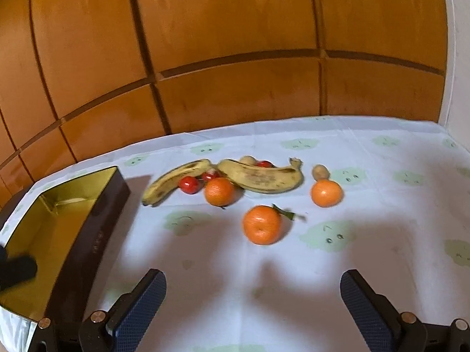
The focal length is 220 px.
**After a horizontal flip of the picture, which one should I tell a viewer is the leftmost, the smaller orange at [327, 193] or the tangerine at [220, 190]? Format: JSON**
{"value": "the smaller orange"}

**If you packed items into a bag while scanning the picture left to right, would the tangerine at [220, 190] go in after the smaller orange at [327, 193]? Format: JSON**
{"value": "no"}

